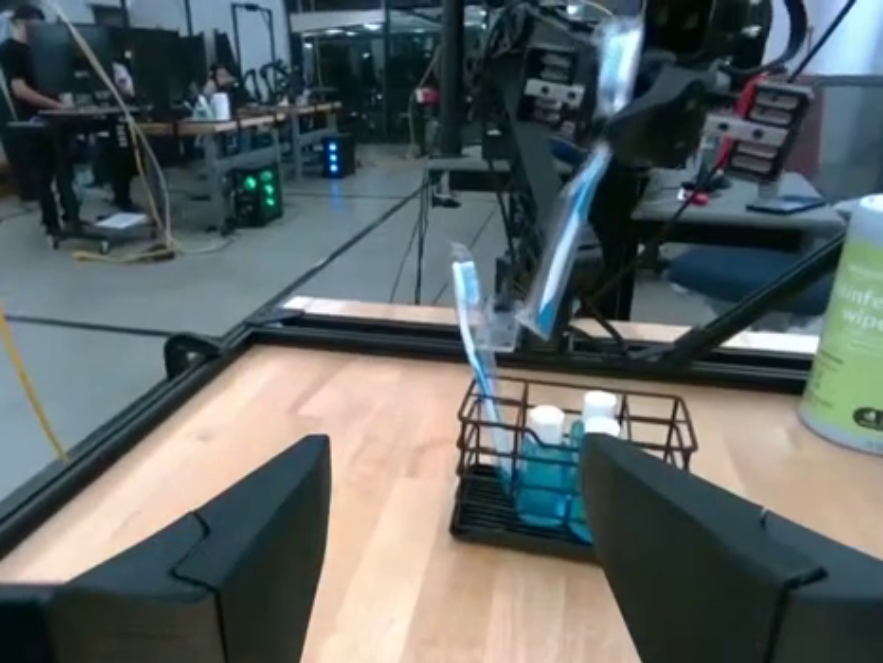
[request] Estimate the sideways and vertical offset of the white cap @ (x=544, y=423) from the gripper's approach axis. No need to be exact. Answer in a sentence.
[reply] To center the white cap @ (x=544, y=423) on the tool axis, the gripper moves 9 cm right and 13 cm down.
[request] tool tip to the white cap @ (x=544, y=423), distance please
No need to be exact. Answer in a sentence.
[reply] The separation between the fingertips and the white cap @ (x=544, y=423) measures 31 cm.
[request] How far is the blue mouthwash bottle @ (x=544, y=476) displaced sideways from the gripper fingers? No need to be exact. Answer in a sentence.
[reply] Laterally, the blue mouthwash bottle @ (x=544, y=476) lies away from the gripper tips by 9 cm right.
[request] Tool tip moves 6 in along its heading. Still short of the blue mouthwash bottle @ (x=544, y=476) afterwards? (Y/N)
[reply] Y
